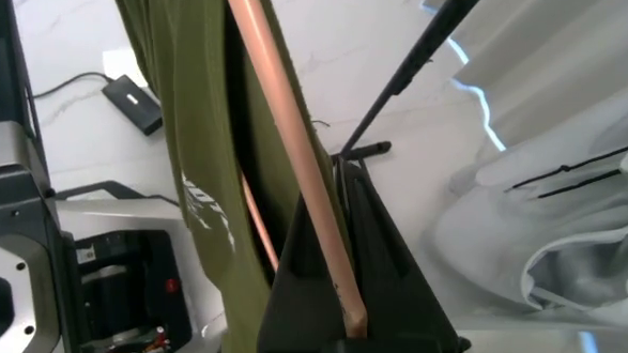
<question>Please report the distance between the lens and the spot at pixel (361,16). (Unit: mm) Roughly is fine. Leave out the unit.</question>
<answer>1493</answer>
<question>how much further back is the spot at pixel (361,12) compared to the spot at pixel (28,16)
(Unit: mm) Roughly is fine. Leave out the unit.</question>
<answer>346</answer>
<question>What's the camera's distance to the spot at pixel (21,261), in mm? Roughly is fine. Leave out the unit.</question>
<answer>323</answer>
